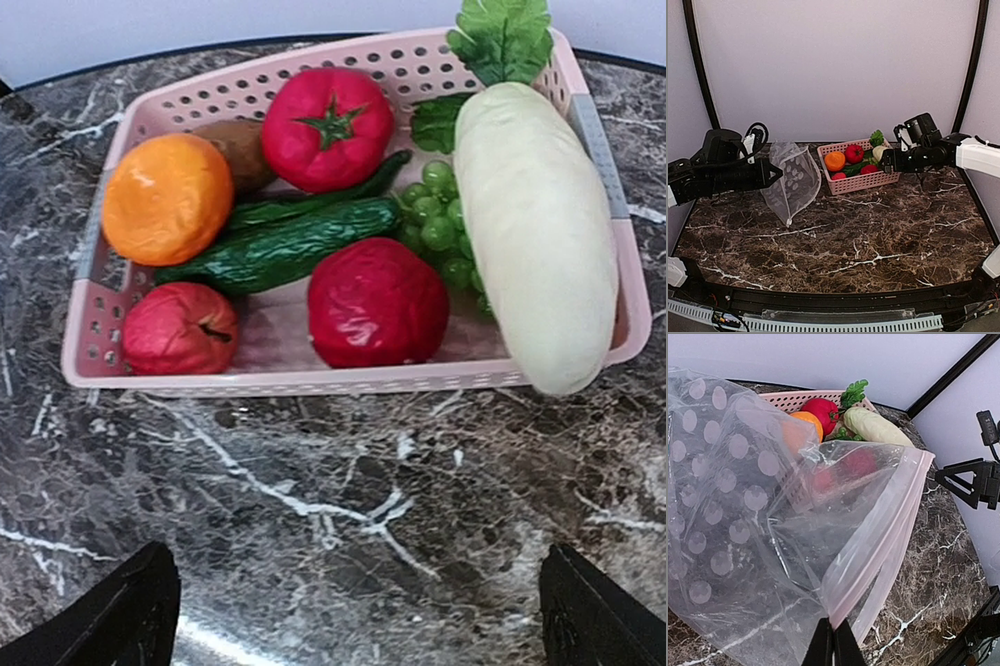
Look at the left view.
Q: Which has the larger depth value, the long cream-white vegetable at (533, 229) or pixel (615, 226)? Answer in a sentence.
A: In terms of distance to the camera, between the long cream-white vegetable at (533, 229) and pixel (615, 226) the larger belongs to pixel (615, 226).
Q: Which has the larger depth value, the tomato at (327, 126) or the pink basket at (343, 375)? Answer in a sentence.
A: In terms of distance to the camera, between the tomato at (327, 126) and the pink basket at (343, 375) the larger belongs to the tomato.
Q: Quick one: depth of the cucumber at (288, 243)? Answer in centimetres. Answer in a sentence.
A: The range from the camera to the cucumber at (288, 243) is 26.1 cm.
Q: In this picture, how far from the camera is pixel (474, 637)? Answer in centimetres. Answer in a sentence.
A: From where the picture was taken, pixel (474, 637) is about 21.7 cm away.
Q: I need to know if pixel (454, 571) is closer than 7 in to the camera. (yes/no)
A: No
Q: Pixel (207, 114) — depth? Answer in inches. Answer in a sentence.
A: Measured from the camera, pixel (207, 114) is 12.3 in away.
